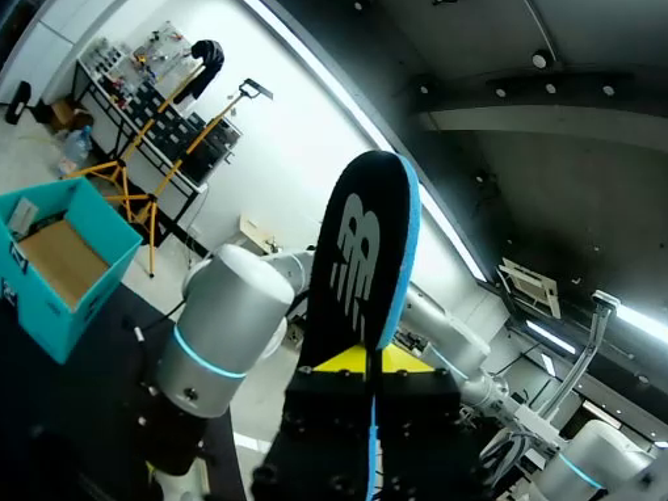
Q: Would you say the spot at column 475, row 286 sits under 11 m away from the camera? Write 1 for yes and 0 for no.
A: 1
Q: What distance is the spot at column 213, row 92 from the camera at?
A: 2.66 m
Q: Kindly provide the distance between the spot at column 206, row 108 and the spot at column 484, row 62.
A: 3.08 m
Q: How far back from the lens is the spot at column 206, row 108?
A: 2.69 m
